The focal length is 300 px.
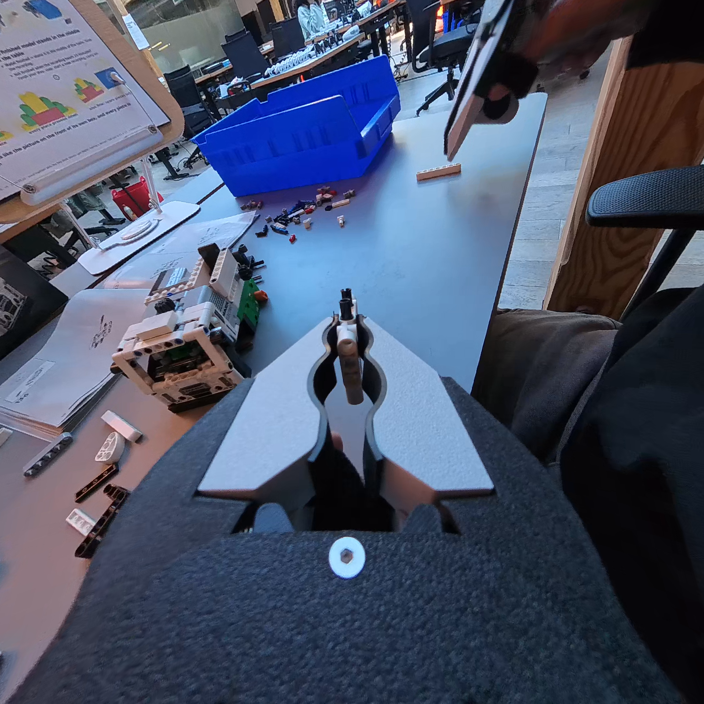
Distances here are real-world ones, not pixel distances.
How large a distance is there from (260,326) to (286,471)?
0.239 m

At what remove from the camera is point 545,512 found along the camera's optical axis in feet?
0.198

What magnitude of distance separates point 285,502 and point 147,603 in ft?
0.092

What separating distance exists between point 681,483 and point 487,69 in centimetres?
35.6

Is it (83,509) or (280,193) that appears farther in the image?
(280,193)

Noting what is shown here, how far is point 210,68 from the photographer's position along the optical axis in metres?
4.199

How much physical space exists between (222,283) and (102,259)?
0.466m

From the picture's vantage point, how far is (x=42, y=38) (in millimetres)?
411

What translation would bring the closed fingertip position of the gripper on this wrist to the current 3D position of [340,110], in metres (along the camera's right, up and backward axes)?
(-0.016, 0.300, -0.232)

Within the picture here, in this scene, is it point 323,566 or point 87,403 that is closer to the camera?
point 323,566

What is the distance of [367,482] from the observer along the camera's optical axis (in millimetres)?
164

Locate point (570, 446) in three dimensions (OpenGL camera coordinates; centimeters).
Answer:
(18.7, -8.0, -25.2)

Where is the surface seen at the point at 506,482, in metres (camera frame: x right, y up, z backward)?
(0.035, -0.029, -0.066)

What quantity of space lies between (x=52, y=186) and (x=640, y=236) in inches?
43.12

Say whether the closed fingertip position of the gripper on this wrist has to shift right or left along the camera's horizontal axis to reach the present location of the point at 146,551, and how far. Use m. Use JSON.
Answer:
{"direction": "left", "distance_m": 0.037}

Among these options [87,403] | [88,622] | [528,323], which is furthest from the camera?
[528,323]

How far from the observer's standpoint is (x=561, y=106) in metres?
2.182

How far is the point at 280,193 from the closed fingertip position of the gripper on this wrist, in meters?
0.451

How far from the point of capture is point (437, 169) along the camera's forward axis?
1.237ft

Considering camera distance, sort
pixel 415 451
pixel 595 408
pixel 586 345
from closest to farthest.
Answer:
1. pixel 415 451
2. pixel 595 408
3. pixel 586 345

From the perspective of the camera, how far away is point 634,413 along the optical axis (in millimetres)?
191

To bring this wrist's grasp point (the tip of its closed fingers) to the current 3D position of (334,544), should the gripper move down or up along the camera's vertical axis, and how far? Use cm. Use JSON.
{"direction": "down", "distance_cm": 4.8}

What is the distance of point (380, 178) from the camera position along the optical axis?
0.429 metres

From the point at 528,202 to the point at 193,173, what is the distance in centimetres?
433.6

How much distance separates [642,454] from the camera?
17.5 centimetres

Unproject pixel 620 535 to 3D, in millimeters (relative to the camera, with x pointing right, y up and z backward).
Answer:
(164, -112, -180)

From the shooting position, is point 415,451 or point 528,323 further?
point 528,323
